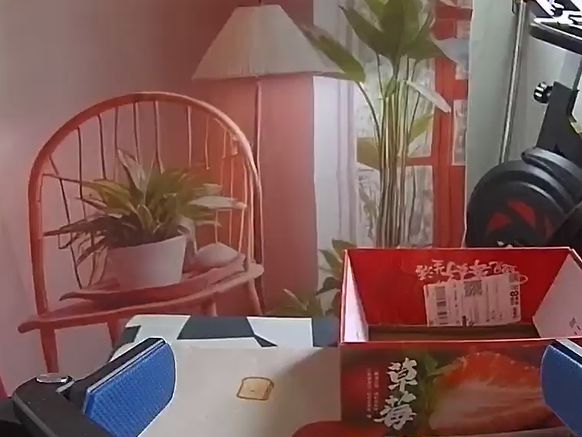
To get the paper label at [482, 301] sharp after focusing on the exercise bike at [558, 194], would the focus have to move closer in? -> Yes.
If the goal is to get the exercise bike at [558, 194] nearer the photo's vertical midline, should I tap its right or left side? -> Right.
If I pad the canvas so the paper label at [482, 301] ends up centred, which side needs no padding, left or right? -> Left.
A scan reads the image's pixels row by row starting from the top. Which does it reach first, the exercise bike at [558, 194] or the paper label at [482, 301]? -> The exercise bike.
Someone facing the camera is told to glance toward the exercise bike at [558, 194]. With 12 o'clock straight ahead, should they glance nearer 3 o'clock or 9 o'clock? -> 9 o'clock.
